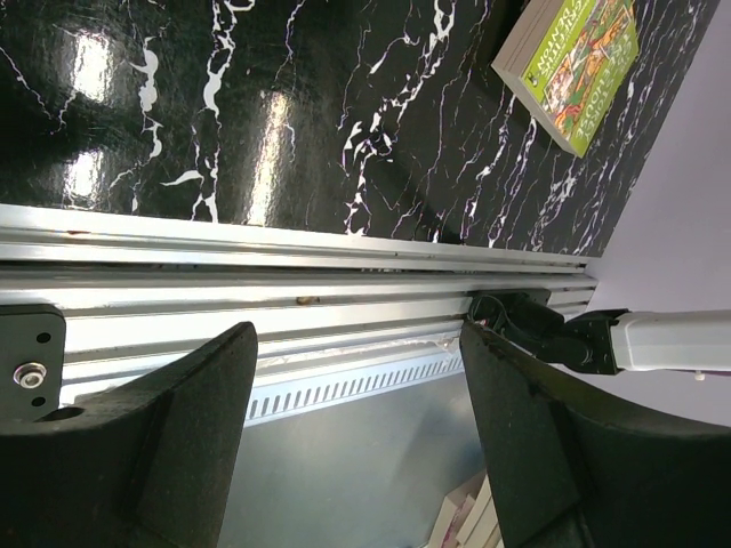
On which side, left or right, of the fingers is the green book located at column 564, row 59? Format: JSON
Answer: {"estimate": "right"}
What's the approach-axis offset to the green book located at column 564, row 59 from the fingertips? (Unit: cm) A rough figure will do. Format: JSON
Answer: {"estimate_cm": 32}
